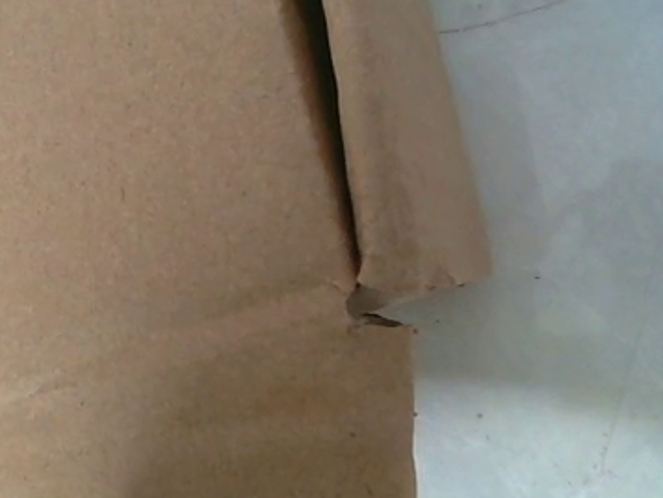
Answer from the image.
- In this picture, how far from the camera is the box at <21, 199>?
- 11.1 centimeters
- From the box at <21, 199>, how far is the spot at pixel <177, 348>?
- 3.8 centimeters
- Need the farther of the spot at pixel <357, 329> and the spot at pixel <489, 117> from the camera.
- the spot at pixel <489, 117>
- The spot at pixel <80, 64> is how far from the camera?
- 10.6 centimeters
- What's the spatial distance between the spot at pixel <489, 117> and the spot at pixel <34, 80>?
- 7.3 centimeters
- In this picture, how far from the camera is the spot at pixel <177, 348>?
- 9.8 centimeters
- Quick one: depth of the spot at pixel <121, 38>?
- 10.3 centimeters
